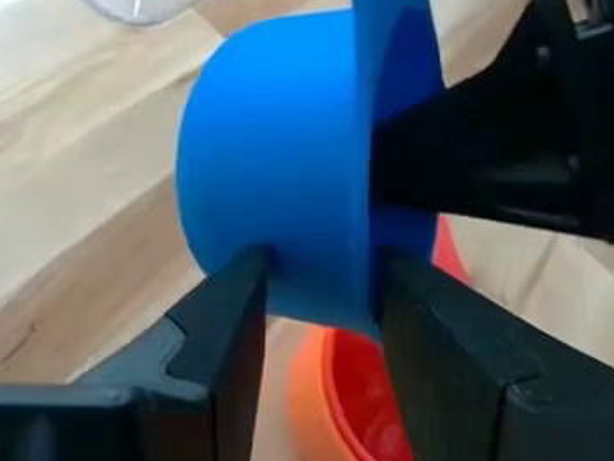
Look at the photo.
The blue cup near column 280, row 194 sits 1.7cm from the gripper's fingertips.
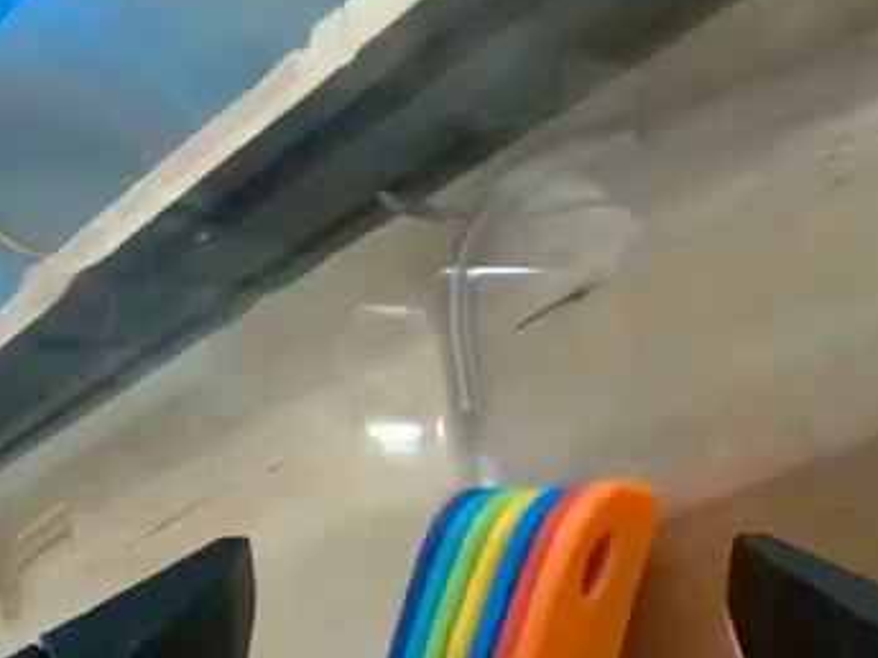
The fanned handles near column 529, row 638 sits 1.2cm from the gripper's fingertips.
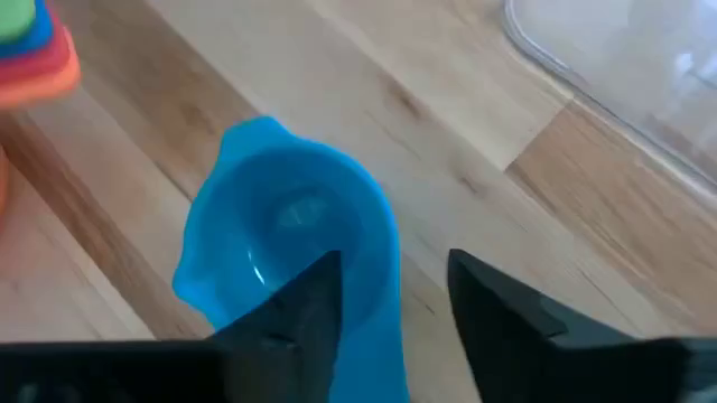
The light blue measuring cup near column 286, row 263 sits 4.1cm from the gripper's fingertips.
